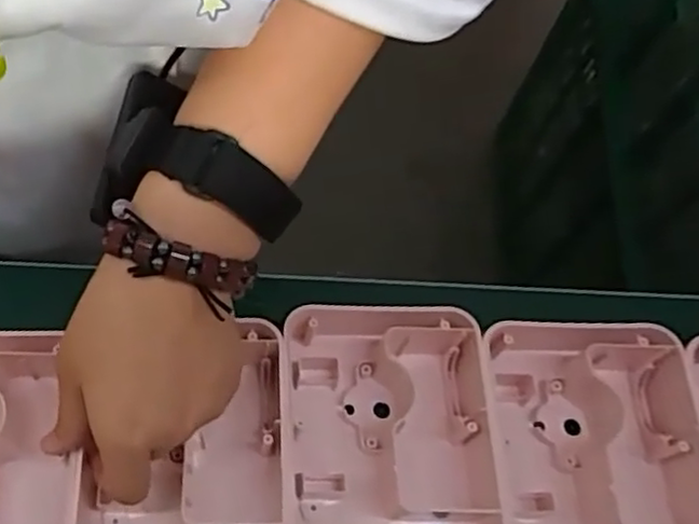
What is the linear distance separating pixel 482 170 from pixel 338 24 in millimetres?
999

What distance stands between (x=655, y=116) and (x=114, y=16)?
0.758m

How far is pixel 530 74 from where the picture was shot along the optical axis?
124.3 cm

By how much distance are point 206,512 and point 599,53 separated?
0.852m

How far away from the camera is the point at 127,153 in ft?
0.985

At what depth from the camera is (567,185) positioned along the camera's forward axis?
105.3 centimetres

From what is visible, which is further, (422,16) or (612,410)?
(612,410)

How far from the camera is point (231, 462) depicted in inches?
14.31

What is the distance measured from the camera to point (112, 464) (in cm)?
29.2

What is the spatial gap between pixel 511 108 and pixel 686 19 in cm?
46.2

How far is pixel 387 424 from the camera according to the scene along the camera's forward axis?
387 millimetres

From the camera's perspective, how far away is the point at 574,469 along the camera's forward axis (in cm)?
39.0

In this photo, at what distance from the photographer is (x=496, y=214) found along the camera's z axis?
1240mm

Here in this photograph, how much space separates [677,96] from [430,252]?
1.547 feet

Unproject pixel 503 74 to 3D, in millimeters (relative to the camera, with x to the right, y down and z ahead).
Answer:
(240, -306, 1274)

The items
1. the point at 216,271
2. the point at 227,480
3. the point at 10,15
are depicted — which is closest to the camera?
the point at 10,15

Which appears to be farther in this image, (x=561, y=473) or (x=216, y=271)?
(x=561, y=473)

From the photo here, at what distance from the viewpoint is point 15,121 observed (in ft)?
1.059

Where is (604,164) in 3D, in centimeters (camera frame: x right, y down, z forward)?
(28.9, -11.3, 92.9)

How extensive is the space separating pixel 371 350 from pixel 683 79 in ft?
1.946

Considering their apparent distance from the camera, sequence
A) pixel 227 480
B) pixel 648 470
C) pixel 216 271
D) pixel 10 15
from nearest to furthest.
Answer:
pixel 10 15
pixel 216 271
pixel 227 480
pixel 648 470

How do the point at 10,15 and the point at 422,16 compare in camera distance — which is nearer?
the point at 10,15

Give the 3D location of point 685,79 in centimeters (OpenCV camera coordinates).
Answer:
(33.4, -18.6, 83.1)
